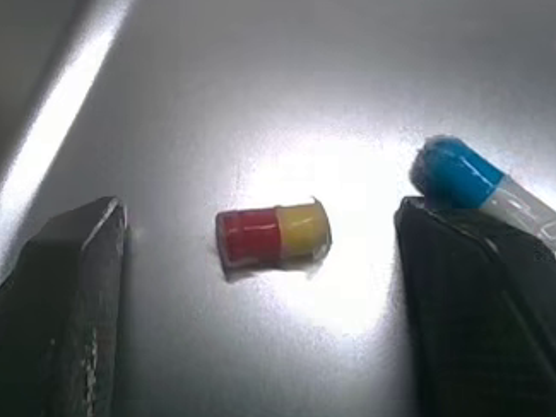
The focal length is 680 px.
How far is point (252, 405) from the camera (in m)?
0.095
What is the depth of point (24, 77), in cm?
11.3
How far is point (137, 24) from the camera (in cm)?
12.1
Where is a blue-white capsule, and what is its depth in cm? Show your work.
Pixel: (450, 171)
Endpoints: (419, 150), (554, 249)
Size in pixels = sqrt((554 - 419)^2 + (249 - 150)^2) = 167 px
True size ≈ 2.4 cm
Depth = focal length * true size / size in pixels = 680 * 2.4 / 167 = 9.8 cm
